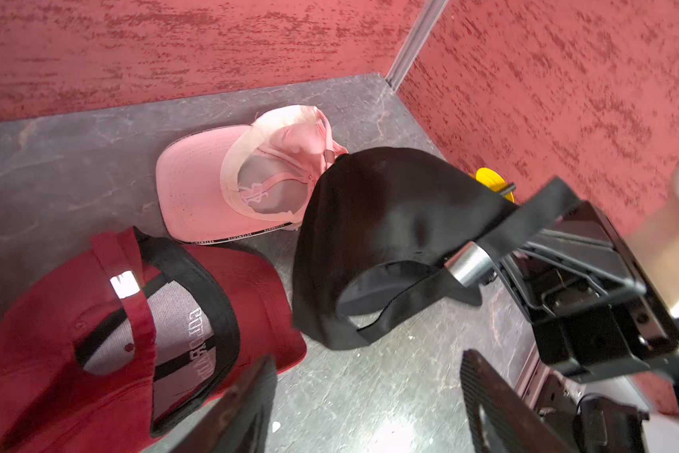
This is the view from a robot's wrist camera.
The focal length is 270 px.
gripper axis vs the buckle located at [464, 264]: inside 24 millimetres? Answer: nope
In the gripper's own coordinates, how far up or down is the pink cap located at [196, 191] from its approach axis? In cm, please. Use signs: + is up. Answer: -5.6
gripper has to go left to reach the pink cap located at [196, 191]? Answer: yep
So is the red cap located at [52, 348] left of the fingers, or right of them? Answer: left
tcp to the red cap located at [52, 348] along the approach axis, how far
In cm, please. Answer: 8.4
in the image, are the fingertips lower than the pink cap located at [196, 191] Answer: yep
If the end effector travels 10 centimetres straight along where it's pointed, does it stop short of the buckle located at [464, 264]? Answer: nope
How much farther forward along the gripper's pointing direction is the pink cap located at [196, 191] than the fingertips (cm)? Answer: 28.6
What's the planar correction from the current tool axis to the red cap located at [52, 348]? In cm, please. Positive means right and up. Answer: -25.5, -10.0
